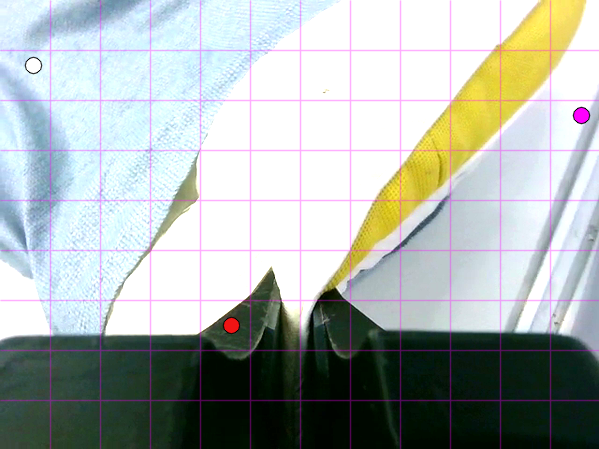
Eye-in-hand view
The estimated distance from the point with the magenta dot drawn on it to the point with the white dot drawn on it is 54.2 cm.
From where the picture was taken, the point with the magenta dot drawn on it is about 33.3 cm away.
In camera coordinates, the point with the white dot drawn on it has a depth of 38.0 cm.
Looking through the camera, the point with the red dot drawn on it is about 8.5 cm away.
